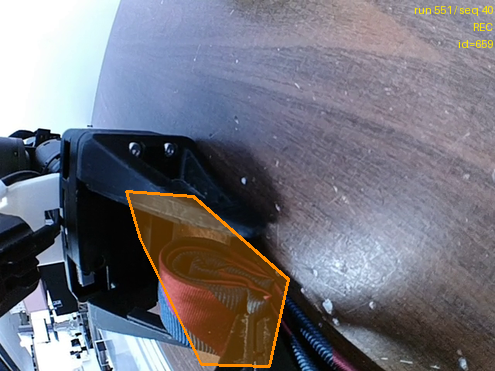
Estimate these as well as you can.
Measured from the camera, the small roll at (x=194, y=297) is 0.087m away.
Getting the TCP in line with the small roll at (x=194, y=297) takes 0.022m left and 0.014m up.
